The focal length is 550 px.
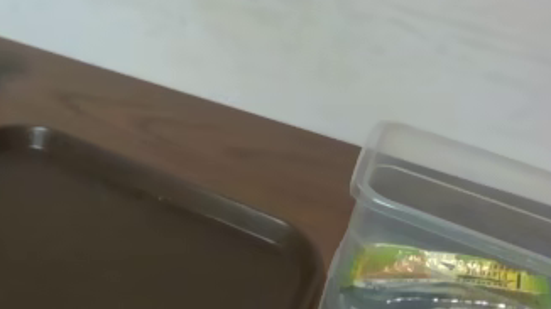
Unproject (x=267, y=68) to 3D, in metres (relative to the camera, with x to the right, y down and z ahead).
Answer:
(-0.009, -0.094, 0.605)

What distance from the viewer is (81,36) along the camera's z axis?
2.105 ft

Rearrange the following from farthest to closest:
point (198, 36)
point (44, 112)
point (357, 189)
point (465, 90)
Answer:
point (198, 36) → point (465, 90) → point (44, 112) → point (357, 189)

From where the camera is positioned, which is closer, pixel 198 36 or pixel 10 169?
pixel 10 169

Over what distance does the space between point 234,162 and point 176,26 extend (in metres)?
0.19

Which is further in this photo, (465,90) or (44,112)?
(465,90)

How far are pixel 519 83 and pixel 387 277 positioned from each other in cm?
30.0

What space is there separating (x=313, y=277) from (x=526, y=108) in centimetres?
31.0

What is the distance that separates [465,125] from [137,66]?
369mm

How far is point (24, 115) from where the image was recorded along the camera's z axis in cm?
50.8

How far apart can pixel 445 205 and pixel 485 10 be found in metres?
0.23

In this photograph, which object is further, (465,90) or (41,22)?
(41,22)

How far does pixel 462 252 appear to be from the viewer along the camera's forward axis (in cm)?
35.3

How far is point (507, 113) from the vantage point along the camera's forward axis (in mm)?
566

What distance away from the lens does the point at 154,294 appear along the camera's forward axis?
34.1cm

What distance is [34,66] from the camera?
0.61m

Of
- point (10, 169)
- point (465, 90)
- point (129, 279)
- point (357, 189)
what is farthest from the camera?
point (465, 90)

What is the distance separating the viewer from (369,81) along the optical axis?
585mm

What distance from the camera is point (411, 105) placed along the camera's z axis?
58.4 cm

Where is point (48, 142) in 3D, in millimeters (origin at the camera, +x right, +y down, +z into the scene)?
(-196, -10, 460)

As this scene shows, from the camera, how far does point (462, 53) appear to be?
555 millimetres

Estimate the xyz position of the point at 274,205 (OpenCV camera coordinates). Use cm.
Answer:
(-0.1, 4.4, 47.0)

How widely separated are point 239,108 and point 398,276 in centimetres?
33.1
